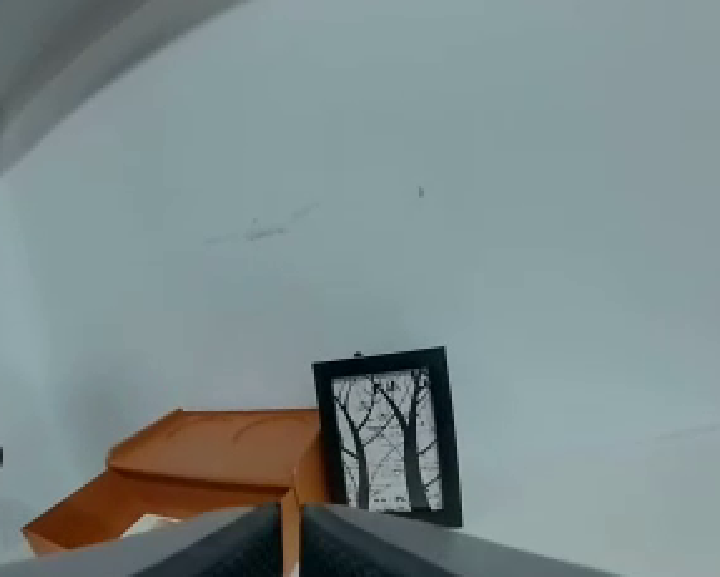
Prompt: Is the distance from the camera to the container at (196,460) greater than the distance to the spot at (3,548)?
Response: no

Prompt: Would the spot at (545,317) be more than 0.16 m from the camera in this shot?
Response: yes

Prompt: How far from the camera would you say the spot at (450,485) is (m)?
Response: 0.313 m

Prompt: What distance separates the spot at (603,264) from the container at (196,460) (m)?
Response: 0.473 m

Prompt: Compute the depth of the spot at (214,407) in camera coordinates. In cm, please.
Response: 49.9 cm

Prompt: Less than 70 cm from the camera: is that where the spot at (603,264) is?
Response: yes

